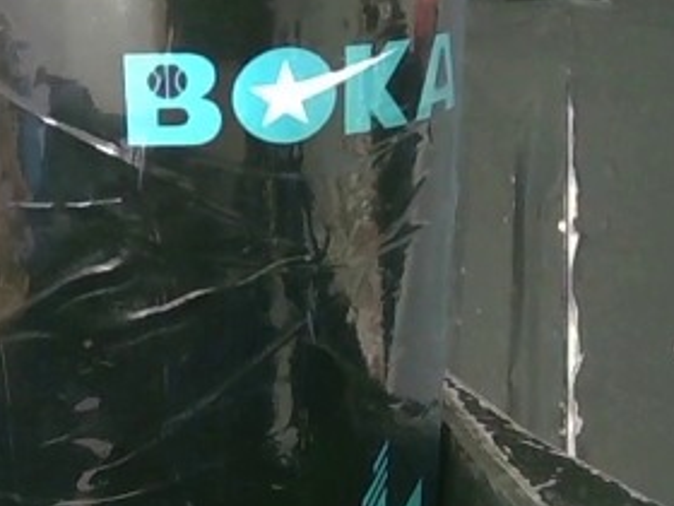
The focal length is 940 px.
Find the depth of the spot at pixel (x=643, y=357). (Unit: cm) It's about 36.1 cm away.
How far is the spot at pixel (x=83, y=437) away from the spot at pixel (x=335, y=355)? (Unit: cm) I get 2.4 cm.
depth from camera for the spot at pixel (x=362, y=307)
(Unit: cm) Depth: 8.9 cm.
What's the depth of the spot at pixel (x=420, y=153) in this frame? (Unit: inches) It's roughly 3.5 in from the lens.
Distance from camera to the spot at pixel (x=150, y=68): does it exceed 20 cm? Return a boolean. false
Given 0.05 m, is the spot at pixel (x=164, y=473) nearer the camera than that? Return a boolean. false
